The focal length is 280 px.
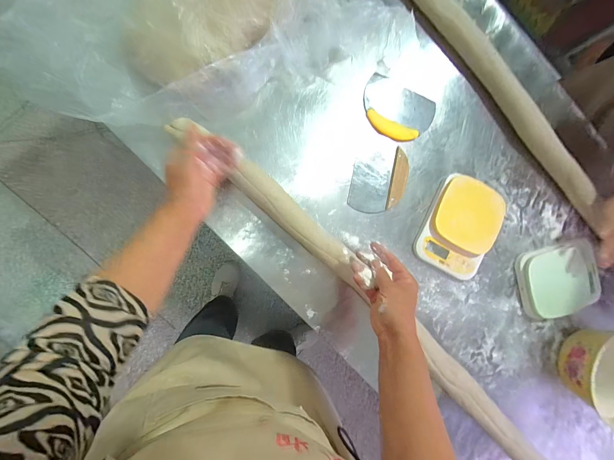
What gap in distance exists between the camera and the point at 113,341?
0.294 metres

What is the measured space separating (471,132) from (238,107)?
493mm

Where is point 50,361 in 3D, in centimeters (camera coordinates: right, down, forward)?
(-22.9, 11.8, 25.1)

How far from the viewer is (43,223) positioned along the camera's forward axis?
1154 mm

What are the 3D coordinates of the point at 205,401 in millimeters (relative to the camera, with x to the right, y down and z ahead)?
(-140, 238, 389)

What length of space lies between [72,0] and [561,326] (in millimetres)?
1153

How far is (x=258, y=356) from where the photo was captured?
0.646m

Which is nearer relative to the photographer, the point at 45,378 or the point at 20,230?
the point at 45,378

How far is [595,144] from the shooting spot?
654mm

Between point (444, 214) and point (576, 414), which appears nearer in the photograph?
point (444, 214)

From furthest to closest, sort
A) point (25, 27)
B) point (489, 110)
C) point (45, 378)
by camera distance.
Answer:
point (489, 110)
point (25, 27)
point (45, 378)

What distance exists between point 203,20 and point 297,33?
0.168 m

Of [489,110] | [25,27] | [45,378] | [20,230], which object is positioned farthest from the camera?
[20,230]

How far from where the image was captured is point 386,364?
39.6cm

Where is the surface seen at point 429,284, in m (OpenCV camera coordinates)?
(0.257, 0.114, 0.589)

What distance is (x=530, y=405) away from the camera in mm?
625

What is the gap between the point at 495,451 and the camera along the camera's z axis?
0.609 metres

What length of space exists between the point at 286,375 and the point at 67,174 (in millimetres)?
1236

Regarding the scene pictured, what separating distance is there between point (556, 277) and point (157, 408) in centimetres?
78.4

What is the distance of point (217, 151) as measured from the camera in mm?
433

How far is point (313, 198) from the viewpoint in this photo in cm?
55.7

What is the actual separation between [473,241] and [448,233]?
5.6cm

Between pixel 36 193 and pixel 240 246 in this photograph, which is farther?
pixel 36 193
